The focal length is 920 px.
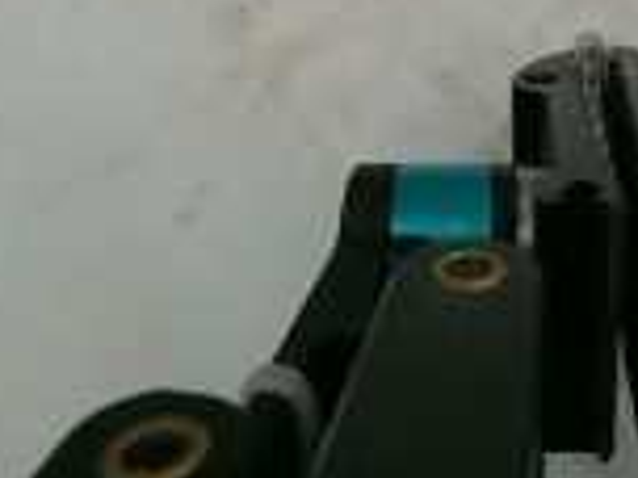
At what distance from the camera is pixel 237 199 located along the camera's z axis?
138 millimetres

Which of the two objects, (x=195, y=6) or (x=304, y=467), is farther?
(x=195, y=6)

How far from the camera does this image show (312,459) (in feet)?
0.237

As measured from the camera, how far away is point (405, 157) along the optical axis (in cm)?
13.2

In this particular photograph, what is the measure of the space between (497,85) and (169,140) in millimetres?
50

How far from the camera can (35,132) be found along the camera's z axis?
0.152m

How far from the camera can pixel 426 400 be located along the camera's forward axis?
0.202 feet

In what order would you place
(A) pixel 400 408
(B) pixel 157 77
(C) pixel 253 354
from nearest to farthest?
(A) pixel 400 408 < (C) pixel 253 354 < (B) pixel 157 77

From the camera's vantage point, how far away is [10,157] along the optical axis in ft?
0.496

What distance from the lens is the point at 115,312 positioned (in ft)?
0.450

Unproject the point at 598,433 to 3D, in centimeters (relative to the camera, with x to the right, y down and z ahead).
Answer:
(2.7, 1.9, 8.7)

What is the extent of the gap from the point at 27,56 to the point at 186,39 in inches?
1.04

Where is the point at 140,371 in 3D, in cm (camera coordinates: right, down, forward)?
(-2.3, 1.8, 13.3)

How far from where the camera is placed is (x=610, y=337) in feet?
0.271

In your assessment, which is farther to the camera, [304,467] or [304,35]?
[304,35]

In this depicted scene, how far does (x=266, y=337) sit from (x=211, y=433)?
65 millimetres

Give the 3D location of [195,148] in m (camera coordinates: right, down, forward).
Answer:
(-0.018, -0.014, 0.143)

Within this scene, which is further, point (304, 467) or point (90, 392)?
point (90, 392)

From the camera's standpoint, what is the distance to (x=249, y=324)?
0.130 m

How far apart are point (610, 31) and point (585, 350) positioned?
0.213ft

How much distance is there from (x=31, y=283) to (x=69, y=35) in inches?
1.64

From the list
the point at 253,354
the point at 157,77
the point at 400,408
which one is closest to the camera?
the point at 400,408

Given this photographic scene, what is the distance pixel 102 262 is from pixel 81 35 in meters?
0.040
